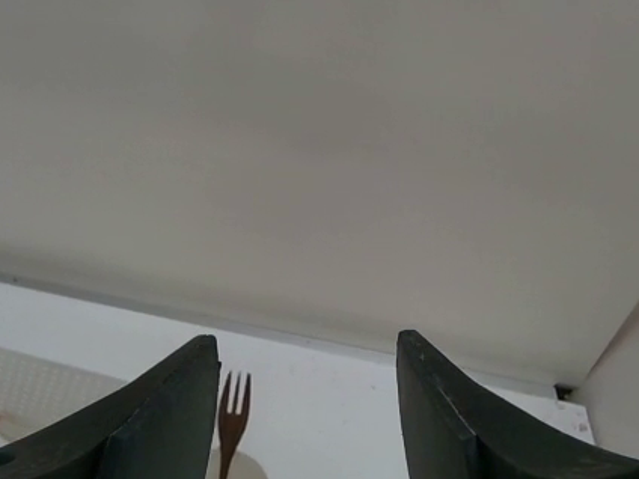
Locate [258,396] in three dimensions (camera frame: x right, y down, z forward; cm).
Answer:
(-6.1, 15.8, 59.2)

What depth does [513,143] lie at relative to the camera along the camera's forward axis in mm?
518

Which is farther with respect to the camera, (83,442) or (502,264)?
(502,264)

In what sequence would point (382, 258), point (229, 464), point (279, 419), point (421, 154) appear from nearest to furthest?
point (229, 464), point (421, 154), point (279, 419), point (382, 258)

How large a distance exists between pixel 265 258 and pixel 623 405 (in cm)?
39.8

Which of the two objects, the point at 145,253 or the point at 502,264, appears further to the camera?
the point at 145,253

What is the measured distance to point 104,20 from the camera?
1.630 ft

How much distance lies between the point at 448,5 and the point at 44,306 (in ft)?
1.643

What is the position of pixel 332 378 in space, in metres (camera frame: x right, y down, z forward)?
(0.014, 0.148, 0.625)

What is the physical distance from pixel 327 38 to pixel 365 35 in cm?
3.0

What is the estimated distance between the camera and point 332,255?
617mm

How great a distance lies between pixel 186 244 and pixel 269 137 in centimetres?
16.4

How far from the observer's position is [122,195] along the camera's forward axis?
60.5 centimetres

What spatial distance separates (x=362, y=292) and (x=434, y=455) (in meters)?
0.555

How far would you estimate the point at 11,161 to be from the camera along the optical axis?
1.962 feet

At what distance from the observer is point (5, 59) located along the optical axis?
1.736ft

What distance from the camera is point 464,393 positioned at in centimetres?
9.7

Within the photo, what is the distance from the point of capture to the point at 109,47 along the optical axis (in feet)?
1.676

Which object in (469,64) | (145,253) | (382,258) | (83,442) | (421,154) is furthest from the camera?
(145,253)

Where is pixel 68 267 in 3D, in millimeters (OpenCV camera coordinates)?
(-285, 32, 677)

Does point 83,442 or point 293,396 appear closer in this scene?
point 83,442

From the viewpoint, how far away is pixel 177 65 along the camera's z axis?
0.513 metres

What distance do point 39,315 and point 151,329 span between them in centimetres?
11.7
